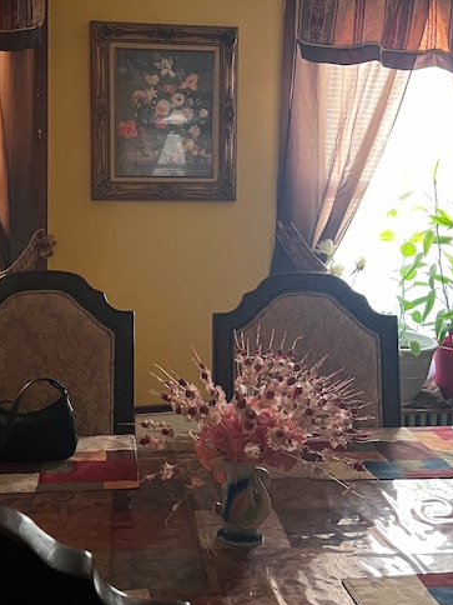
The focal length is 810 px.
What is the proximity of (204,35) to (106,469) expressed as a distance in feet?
6.67

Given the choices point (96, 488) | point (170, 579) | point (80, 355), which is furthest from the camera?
point (80, 355)

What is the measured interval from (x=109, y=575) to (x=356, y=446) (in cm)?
84

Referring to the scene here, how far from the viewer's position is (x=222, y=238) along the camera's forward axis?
340 centimetres

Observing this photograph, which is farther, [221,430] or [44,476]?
[44,476]

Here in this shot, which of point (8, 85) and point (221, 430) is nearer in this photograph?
point (221, 430)

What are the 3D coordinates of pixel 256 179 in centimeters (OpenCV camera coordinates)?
(13, -52, 340)

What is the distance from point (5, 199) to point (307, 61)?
4.45ft

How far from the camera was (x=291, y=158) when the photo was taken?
3.37 m

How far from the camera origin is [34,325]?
219 centimetres

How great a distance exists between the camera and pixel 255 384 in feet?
5.04

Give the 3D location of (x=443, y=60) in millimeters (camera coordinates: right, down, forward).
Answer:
(902, -1004, 3352)

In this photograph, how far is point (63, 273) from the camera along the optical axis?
224 centimetres

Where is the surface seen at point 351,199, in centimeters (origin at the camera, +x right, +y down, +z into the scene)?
(53, -44, 345)

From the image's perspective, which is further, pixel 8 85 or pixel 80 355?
pixel 8 85

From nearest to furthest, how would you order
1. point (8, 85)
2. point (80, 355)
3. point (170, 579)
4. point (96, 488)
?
point (170, 579), point (96, 488), point (80, 355), point (8, 85)

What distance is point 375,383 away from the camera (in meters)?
2.31

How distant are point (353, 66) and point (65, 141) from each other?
124 centimetres

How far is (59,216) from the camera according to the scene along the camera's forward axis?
3.26 metres

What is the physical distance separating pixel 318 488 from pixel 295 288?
71cm

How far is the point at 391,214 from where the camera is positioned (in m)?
3.58

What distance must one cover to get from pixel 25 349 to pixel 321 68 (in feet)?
6.13

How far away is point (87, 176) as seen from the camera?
3252mm
